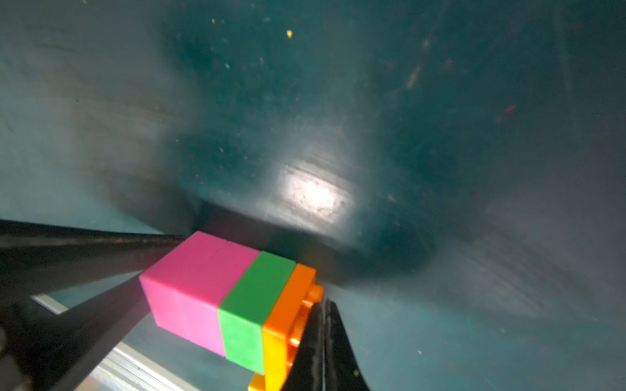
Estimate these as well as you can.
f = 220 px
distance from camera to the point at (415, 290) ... 9.5 cm.
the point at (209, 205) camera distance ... 11.3 cm.
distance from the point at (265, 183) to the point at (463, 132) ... 7.6 cm.
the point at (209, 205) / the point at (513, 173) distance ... 12.5 cm.
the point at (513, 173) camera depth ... 6.9 cm.
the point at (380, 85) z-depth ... 7.1 cm.
